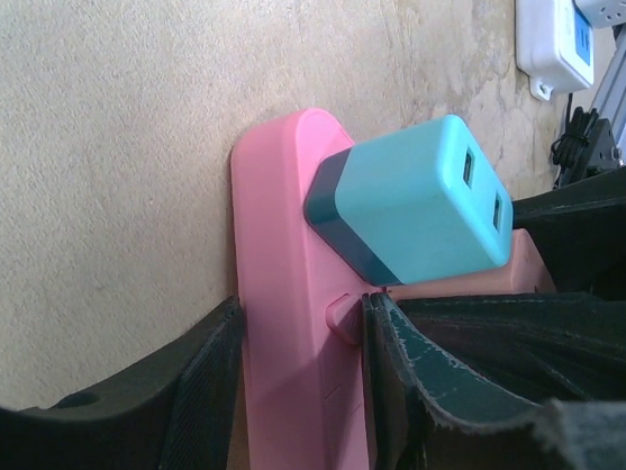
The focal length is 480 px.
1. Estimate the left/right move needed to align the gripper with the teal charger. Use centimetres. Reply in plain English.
The lateral shift required before the jaws line up with the teal charger is 2.7 cm right.
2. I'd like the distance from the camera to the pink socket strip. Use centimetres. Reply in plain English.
The pink socket strip sits 13.9 cm from the camera.
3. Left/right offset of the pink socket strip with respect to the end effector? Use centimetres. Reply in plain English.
The side offset from the fingertips to the pink socket strip works out to 0.6 cm left.
